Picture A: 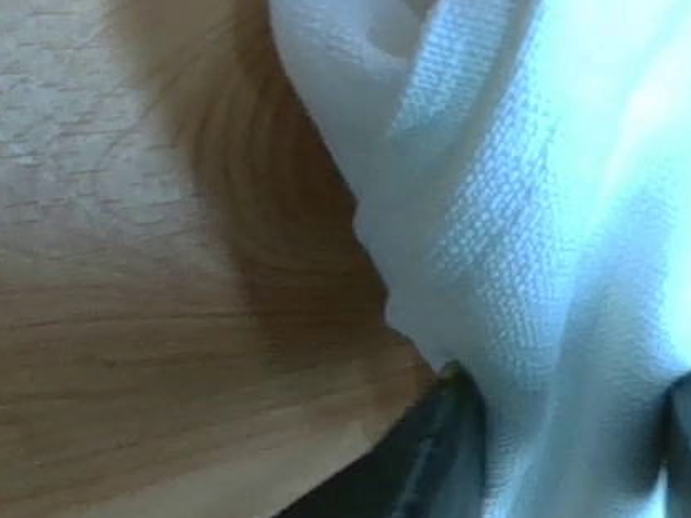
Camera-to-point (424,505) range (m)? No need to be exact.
around 0.10m

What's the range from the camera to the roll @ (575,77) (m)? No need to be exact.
around 0.12m

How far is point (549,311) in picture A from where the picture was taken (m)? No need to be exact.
around 0.13m

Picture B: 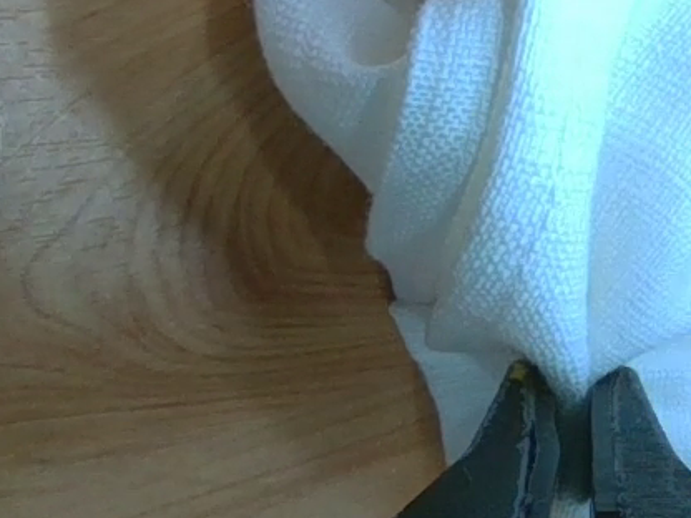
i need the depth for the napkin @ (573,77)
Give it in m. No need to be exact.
around 0.12m

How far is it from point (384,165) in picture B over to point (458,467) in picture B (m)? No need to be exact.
around 0.04m

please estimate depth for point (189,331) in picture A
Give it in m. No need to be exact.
around 0.14m

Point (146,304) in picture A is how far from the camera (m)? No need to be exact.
around 0.13m

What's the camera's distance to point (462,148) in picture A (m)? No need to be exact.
around 0.12m

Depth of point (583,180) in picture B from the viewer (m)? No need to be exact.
around 0.12m

